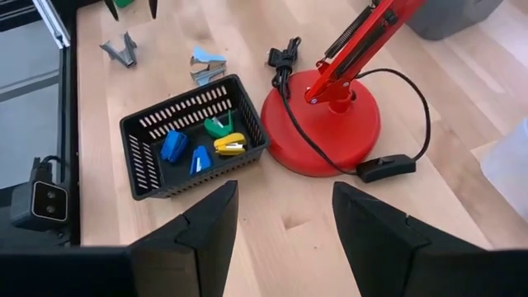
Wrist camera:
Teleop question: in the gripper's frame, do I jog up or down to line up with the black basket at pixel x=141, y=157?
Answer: down
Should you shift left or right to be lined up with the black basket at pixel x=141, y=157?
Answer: left
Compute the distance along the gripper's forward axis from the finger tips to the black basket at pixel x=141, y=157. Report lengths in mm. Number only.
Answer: 205
